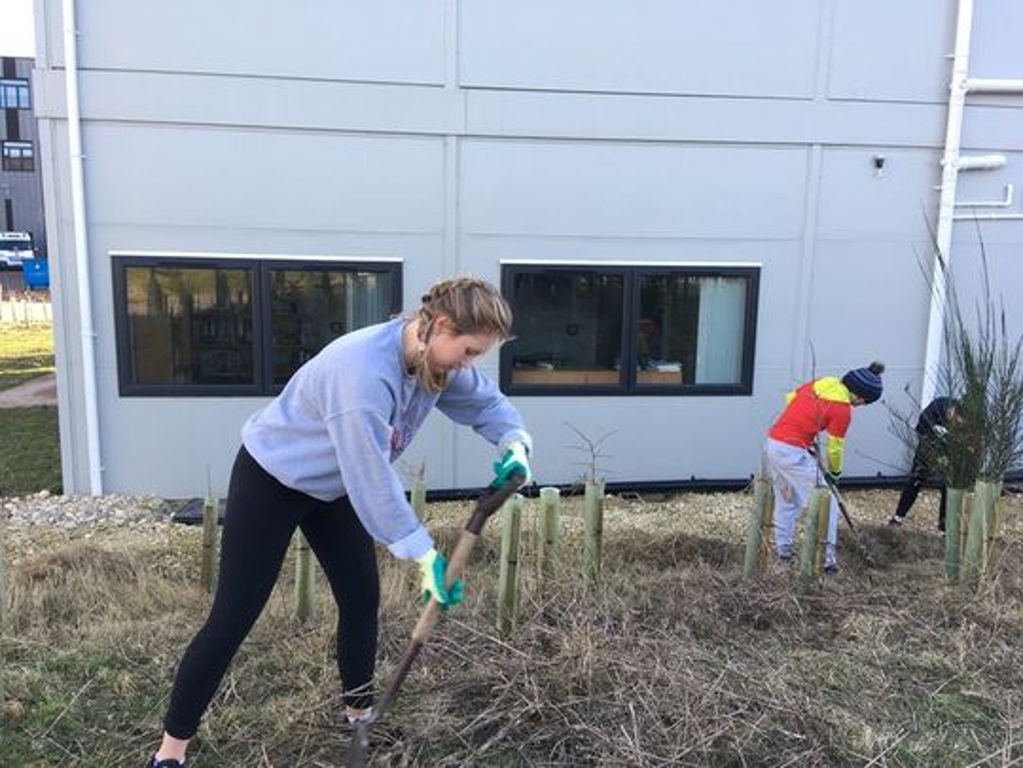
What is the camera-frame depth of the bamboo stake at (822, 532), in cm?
412.5
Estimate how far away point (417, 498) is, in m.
4.078
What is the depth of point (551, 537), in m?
3.750
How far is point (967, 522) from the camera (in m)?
4.277
